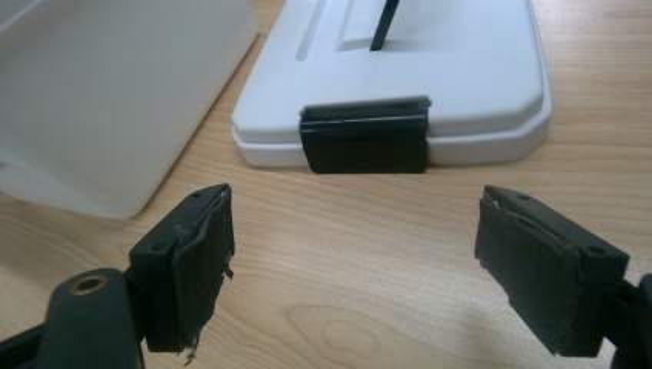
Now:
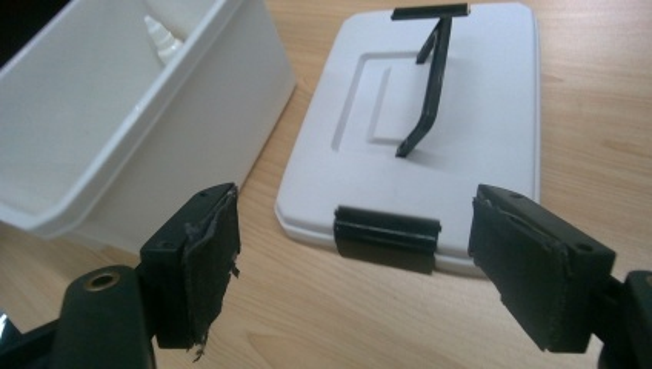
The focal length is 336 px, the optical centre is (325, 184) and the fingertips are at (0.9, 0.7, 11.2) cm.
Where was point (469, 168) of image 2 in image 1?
[456, 45]
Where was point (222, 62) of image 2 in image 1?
out of view
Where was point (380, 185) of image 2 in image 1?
[353, 80]
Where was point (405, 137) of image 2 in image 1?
[375, 29]
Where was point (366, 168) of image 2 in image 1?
[337, 68]
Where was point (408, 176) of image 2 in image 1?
[385, 65]
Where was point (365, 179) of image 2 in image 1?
[335, 77]
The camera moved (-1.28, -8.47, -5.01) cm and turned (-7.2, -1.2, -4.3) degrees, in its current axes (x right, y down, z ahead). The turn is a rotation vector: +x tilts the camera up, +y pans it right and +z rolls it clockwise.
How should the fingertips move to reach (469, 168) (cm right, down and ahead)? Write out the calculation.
Match in image 1: (456, 45)
Lens distortion: small
With the camera's turn undone = (456, 45) rotated by (7.2, 1.2, 4.3) degrees = (485, 3)
Shift in y = 3 - 168 = -165 px
Pixels from centre = 3 - 184 = -181 px
Depth = (focal length × move down - pixels from centre × move ahead) / shift = (336 × (-8.47) - (-181) × (-5.01)) / (-165) = (-2845.92 - 906.81) / (-165) = -3752.73 / (-165) = 22.7 cm
Right of the camera = (x - centre x) × depth / focal length = (469 - 325) × 22.7 / 336 = 9.7 cm
Down from the camera = (y - centre y) × depth / focal length = (168 - 184) × 22.7 / 336 = -1.1 cm
From the fingertips = (right, down, depth) - fingertips = (9.7, -1.1, 22.7) - (0.9, 0.7, 11.2) = (8.8, -1.8, 11.5) cm
Is that point where the fingertips would close? no
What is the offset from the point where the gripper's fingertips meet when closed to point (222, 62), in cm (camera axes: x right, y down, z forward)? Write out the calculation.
Match in image 1: out of view, so can't triangulate
Depth ≈ 24.0 cm
Right of the camera = (x - centre x) × depth / focal length = (222 - 325) × 24.0 / 336 = -7.4 cm
Down from the camera = (y - centre y) × depth / focal length = (62 - 184) × 24.0 / 336 = -8.7 cm
From the fingertips = (right, down, depth) - fingertips = (-7.4, -8.7, 24.0) - (0.9, 0.7, 11.2) = (-8.3, -9.4, 12.8) cm
Is that point where the fingertips would close? no
